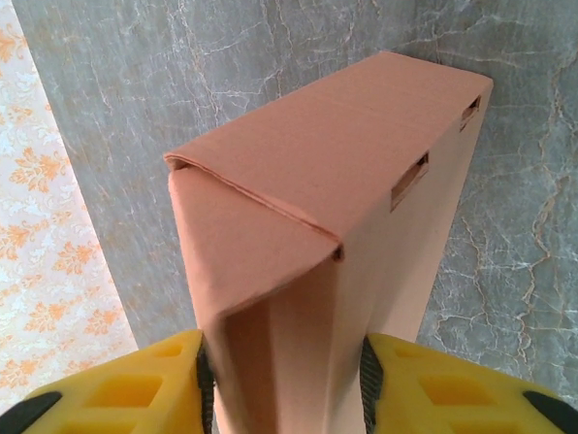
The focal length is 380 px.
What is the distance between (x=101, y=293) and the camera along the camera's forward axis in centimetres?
59.9

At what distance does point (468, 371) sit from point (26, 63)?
49.4 cm

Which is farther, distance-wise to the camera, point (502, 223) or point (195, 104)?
point (195, 104)

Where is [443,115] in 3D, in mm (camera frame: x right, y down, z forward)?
(41, -27, 99)

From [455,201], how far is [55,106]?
43.6cm

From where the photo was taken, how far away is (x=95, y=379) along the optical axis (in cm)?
6.9

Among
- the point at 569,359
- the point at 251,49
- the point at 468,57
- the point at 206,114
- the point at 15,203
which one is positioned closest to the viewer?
the point at 468,57

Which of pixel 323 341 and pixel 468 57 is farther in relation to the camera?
pixel 468 57

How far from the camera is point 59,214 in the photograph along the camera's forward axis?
0.495 m

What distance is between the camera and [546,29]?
106mm

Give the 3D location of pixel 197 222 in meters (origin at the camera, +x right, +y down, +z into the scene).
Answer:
(-0.017, 0.001, 0.072)

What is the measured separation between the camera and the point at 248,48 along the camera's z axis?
185 millimetres

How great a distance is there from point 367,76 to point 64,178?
1.568 ft

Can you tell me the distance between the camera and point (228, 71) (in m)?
0.203

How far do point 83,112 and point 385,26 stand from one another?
0.332 m

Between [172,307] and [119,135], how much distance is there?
0.214 meters

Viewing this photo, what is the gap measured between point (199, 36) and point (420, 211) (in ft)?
0.548

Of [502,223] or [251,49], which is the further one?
[251,49]

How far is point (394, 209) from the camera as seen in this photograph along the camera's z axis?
0.265 ft

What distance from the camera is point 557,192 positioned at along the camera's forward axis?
12.3 cm

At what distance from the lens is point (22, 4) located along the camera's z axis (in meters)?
0.351

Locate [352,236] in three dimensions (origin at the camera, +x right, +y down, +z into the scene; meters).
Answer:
(0.011, 0.003, 0.067)

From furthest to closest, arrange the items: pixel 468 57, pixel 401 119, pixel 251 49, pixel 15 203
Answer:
pixel 15 203 > pixel 251 49 > pixel 468 57 > pixel 401 119
